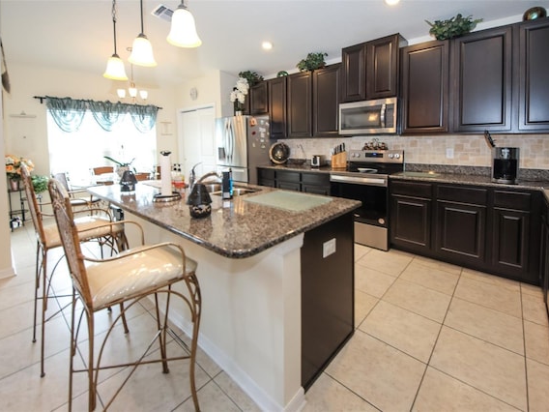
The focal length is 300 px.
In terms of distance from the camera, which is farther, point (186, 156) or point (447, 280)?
point (186, 156)

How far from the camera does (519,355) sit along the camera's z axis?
5.81ft

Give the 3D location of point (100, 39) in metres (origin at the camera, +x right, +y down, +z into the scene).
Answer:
(-2.24, -2.14, 3.79)

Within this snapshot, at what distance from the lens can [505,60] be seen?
2699 mm

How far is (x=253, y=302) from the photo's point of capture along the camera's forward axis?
55.9 inches

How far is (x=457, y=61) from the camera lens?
296 centimetres

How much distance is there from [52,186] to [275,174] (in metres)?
3.61

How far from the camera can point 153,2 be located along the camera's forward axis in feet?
9.25

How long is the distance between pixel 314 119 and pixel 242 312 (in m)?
3.43

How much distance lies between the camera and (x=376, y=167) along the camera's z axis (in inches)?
152

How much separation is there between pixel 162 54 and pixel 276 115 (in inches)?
75.4

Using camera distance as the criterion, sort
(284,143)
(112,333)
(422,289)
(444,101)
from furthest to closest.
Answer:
(284,143)
(444,101)
(422,289)
(112,333)

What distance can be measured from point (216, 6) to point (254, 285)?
284cm

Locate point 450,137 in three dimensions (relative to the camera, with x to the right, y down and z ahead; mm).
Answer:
(2035, -787, 3408)

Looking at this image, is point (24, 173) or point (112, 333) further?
point (112, 333)

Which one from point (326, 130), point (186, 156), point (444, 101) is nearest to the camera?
point (444, 101)

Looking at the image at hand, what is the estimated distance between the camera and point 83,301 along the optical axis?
3.76ft

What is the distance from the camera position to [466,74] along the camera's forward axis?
2.92 meters

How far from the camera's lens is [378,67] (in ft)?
11.3

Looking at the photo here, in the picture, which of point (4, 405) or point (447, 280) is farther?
point (447, 280)

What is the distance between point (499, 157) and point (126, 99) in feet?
20.4

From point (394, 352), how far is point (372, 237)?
1.87 metres

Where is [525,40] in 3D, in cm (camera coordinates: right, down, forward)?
(221, -146, 260)
